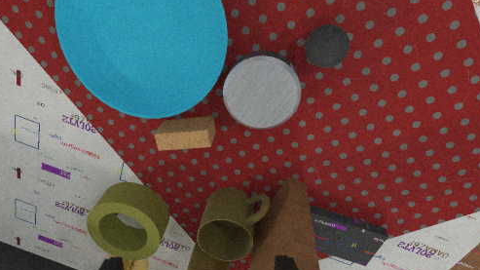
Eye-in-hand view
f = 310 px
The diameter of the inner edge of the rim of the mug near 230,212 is 2.8 in.
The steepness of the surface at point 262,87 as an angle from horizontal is 0°.
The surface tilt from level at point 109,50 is 0°.
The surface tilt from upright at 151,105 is 56°.
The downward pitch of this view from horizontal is 62°.
